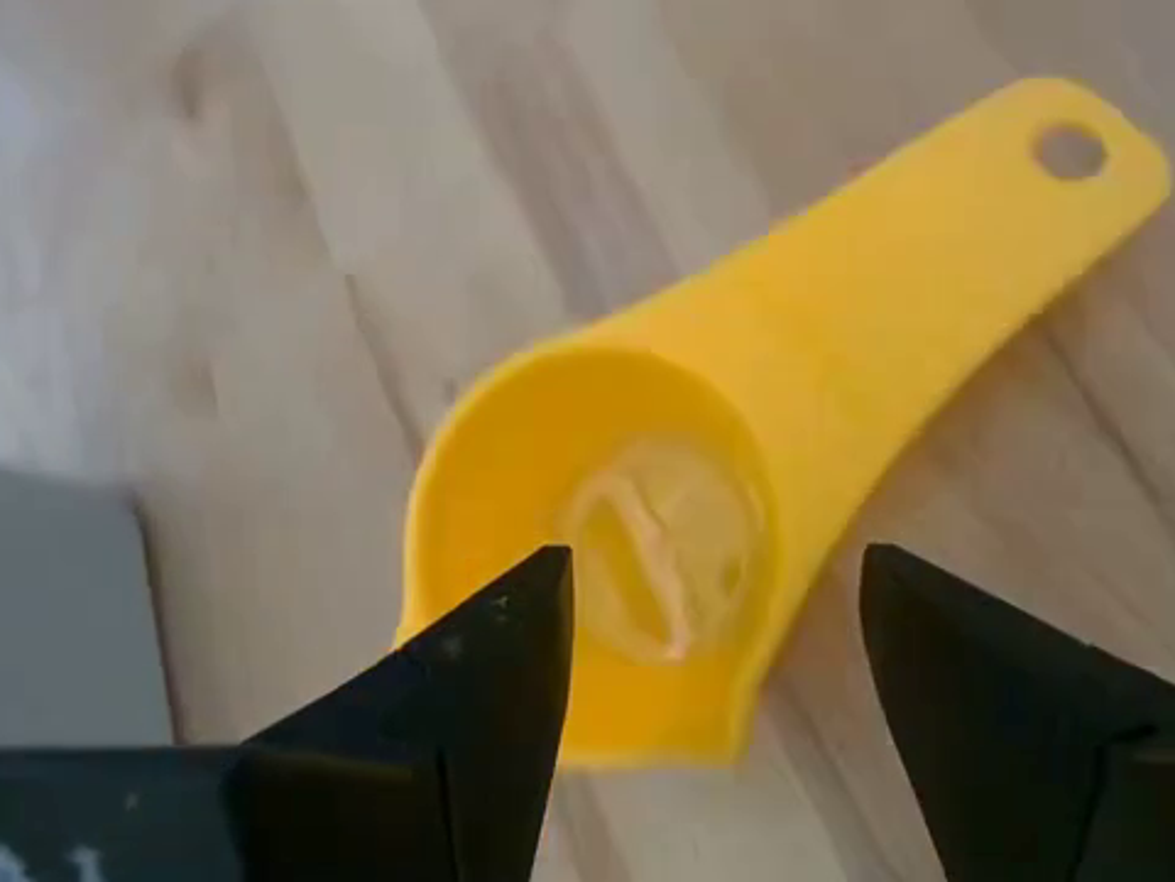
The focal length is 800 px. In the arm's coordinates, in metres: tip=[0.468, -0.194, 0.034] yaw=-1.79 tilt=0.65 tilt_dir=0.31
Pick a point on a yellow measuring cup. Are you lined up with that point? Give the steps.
Yellow measuring cup: at (676, 466)
Spot straight below the gripper: (757, 590)
Offset right in the image ~ -0.014 m
Offset up in the image ~ 0.021 m
Image right, in the arm's axes = (cos(yaw), sin(yaw)) = (cos(-1.79), sin(-1.79)) = (-0.217, -0.976)
Image up, in the arm's axes = (-sin(yaw), cos(yaw)) = (0.976, -0.217)
Move = offset right * image right + offset up * image up = -0.014 * (-0.217, -0.976) + 0.021 * (0.976, -0.217) = (0.024, 0.009) m
Goal = tip + move = (0.468, -0.194) + (0.024, 0.009) = (0.492, -0.185) m
Distance to move = sqrt(0.024**2 + 0.009**2) = 0.026 m
Lined up (within 0.02 m)? 0.026 >= 0.02, so no
